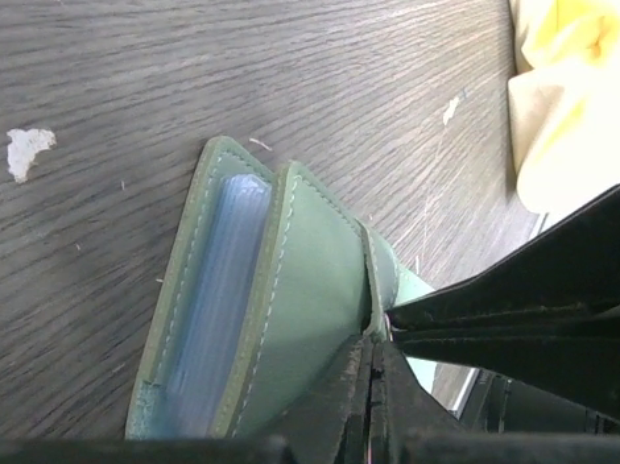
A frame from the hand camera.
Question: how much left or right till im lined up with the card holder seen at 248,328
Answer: Roughly 2.1cm left.

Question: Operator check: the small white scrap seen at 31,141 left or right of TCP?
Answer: Easy: left.

